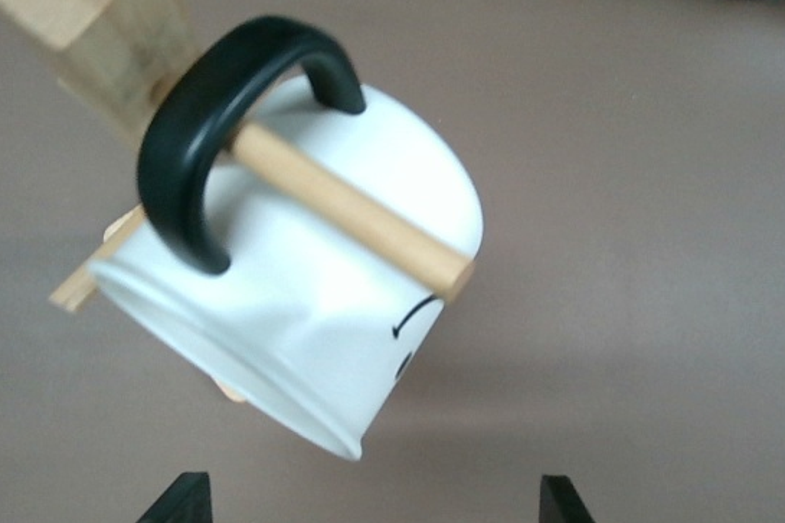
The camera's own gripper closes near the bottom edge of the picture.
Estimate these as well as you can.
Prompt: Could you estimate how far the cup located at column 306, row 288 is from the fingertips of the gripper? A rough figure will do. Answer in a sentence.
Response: The straight-line distance between the gripper tips and the cup located at column 306, row 288 is 7 centimetres.

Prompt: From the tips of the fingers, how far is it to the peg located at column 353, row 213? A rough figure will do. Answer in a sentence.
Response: From the fingertips, the distance to the peg located at column 353, row 213 comes to 10 centimetres.

